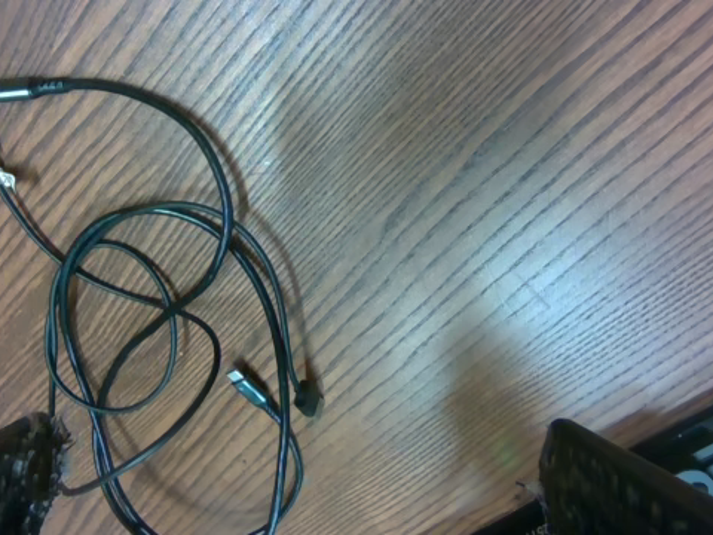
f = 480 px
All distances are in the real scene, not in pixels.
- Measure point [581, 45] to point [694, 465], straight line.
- 22.5 centimeters
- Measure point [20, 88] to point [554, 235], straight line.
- 26.2 centimeters
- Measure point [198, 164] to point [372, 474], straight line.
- 22.0 centimeters
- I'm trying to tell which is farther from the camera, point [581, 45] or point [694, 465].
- point [694, 465]
